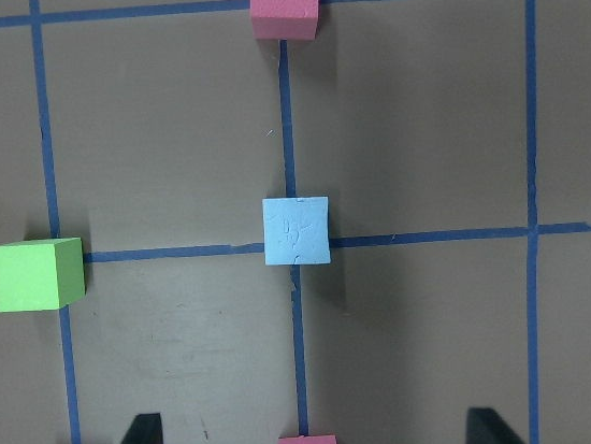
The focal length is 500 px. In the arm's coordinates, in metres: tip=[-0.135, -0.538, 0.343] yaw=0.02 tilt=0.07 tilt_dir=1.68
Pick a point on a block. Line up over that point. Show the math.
Block: pixel (37, 275)
Where the gripper would land: (290, 284)
Gap right in the image ≈ -0.229 m
Gap up in the image ≈ 0.021 m
Image right, in the arm's axes = (cos(yaw), sin(yaw)) = (cos(0.02), sin(0.02)) = (1.000, 0.020)
Image up, in the arm's axes = (-sin(yaw), cos(yaw)) = (-0.020, 1.000)
Move = gap right × image right + gap up × image up = -0.229 × (1.000, 0.020) + 0.021 × (-0.020, 1.000) = (-0.229, 0.016) m
Goal = tip + move = (-0.135, -0.538) + (-0.229, 0.016) = (-0.364, -0.522) m
Length of the move = √((-0.229)² + 0.016²) = 0.230 m
Lined up to begin with (within 0.02 m)? 0.230 ≥ 0.02, so no
